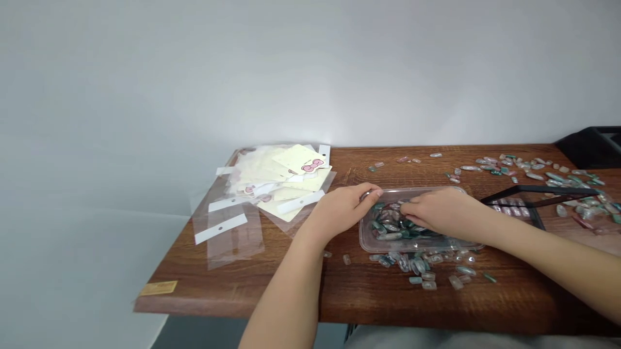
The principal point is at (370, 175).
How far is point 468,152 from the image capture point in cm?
35.1

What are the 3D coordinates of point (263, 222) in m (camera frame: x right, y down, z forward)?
(-0.201, 0.118, 0.289)

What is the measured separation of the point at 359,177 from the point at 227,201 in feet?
0.893

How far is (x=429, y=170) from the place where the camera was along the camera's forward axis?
329 millimetres

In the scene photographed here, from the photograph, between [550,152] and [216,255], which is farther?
[550,152]

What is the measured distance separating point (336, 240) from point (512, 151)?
0.439 m

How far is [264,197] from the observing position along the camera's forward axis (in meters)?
0.317

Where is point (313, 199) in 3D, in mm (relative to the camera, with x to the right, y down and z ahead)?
(-109, 62, 297)

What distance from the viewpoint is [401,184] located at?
314 mm

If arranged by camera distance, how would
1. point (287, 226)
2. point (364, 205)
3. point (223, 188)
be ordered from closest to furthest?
point (364, 205), point (287, 226), point (223, 188)

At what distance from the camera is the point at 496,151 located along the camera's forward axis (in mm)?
347

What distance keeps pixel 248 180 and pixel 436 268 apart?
0.381 m

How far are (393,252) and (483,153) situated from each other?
33.0 centimetres

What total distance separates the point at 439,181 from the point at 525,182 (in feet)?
0.540

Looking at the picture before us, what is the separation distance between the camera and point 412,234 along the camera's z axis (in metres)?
0.247

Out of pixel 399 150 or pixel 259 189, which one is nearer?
pixel 259 189

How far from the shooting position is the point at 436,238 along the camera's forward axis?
0.244 m

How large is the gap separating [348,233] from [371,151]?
230mm

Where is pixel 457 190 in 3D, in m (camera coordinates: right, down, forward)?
(0.117, 0.028, 0.208)

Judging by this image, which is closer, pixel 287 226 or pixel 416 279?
pixel 416 279

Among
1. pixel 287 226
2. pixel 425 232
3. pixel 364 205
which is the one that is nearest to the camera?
pixel 364 205

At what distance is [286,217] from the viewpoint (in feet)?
0.949

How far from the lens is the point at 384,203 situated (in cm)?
28.9
